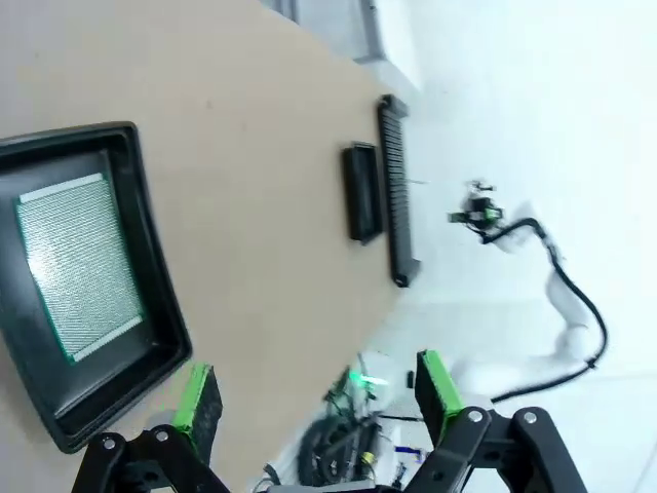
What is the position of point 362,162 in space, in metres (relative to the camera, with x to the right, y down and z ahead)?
(0.070, -0.171, 0.706)

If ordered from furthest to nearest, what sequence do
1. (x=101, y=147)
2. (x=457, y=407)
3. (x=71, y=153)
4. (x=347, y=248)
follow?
1. (x=347, y=248)
2. (x=101, y=147)
3. (x=71, y=153)
4. (x=457, y=407)

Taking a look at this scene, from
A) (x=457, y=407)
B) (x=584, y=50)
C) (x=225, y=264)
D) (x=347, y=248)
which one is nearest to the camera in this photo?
(x=457, y=407)

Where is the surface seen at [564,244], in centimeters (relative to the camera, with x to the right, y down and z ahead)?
(129.1, -3.3, 173.6)

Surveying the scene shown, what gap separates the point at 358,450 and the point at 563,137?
1.81 metres

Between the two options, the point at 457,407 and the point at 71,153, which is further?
the point at 71,153

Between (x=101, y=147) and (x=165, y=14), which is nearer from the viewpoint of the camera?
(x=101, y=147)

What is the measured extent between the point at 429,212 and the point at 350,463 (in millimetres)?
1462

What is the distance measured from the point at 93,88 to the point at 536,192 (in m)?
2.03

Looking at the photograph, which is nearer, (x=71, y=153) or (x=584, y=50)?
(x=71, y=153)

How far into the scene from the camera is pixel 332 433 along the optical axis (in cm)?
85.8

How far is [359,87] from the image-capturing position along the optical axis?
2.497 ft

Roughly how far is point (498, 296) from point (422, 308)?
455mm

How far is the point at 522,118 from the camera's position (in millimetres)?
1739

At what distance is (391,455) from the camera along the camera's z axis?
1.14 m

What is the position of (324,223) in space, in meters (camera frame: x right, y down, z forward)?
(-0.003, -0.043, 0.580)

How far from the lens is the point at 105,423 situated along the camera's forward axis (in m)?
0.20

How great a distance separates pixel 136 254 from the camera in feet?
0.84

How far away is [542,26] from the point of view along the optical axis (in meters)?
1.58

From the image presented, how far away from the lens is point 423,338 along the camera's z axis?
214.4cm

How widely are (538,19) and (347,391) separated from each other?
7.052 ft

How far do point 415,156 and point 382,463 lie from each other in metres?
1.59

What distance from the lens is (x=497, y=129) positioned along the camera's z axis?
1.81 m
